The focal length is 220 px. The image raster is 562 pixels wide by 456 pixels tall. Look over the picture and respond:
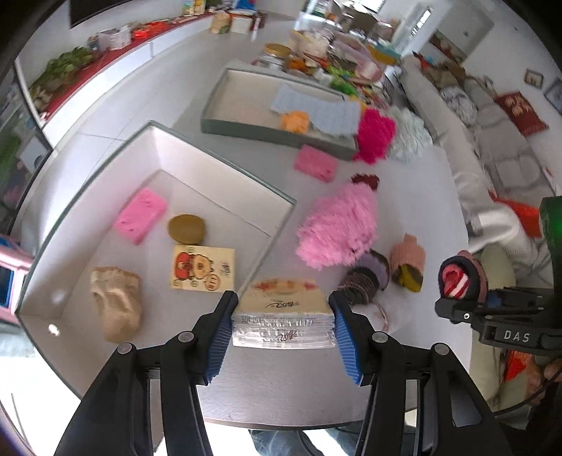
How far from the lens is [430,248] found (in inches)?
15.22

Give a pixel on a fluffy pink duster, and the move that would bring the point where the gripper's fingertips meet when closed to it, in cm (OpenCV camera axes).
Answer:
[337,228], offset (6.8, -4.9, 12.3)

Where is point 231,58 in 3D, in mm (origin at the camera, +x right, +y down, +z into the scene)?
(-407, -1491, 1275)

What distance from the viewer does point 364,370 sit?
2.47 inches

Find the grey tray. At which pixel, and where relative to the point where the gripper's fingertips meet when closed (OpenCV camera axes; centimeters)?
(246, 130), offset (-5.7, -21.4, 18.8)

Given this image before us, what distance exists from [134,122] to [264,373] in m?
1.290

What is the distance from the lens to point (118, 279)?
0.179 meters

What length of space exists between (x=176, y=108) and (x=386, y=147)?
3.728ft

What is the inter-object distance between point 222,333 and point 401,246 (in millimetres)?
315

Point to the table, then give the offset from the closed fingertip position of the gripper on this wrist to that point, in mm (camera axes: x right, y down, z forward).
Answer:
(299, 393), offset (23, 161, 96)

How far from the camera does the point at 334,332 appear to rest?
10.3 cm

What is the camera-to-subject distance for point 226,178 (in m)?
0.226

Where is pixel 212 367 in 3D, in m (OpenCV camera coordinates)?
(-0.026, 0.048, 0.070)

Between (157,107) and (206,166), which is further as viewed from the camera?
(157,107)

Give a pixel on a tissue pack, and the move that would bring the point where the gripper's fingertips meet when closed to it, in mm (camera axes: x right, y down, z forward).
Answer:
[283,312], offset (1, 2, -26)

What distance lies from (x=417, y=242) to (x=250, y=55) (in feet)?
6.376

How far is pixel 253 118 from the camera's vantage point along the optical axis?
1.149 feet

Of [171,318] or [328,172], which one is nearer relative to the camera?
[171,318]

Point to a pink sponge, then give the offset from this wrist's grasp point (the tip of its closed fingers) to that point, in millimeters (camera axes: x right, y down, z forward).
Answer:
(315, 163), offset (56, -160, 205)

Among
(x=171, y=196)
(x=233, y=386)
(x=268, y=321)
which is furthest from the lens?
(x=171, y=196)

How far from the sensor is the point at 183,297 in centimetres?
22.9

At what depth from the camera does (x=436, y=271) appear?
0.371m
